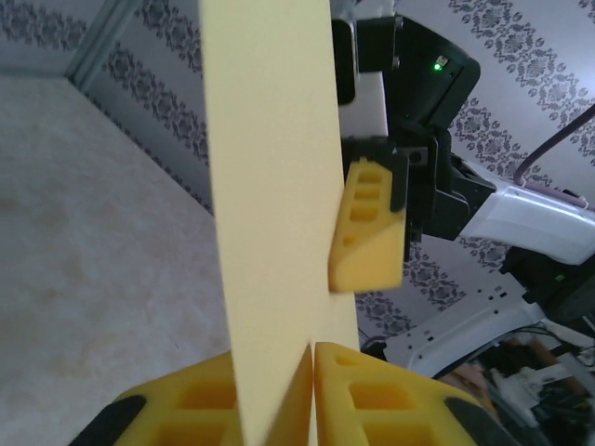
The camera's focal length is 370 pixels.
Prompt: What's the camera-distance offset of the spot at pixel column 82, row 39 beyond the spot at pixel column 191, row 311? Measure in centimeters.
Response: About 20.7 centimeters

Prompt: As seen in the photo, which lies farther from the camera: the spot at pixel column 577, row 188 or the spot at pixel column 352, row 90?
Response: The spot at pixel column 577, row 188

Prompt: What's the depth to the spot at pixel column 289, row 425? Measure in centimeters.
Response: About 7.3 centimeters

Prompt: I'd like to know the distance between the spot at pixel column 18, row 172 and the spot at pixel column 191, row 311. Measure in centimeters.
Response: About 29.0 centimeters

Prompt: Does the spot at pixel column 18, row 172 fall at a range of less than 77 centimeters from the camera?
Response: Yes

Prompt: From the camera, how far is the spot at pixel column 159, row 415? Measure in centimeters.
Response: About 5.9 centimeters

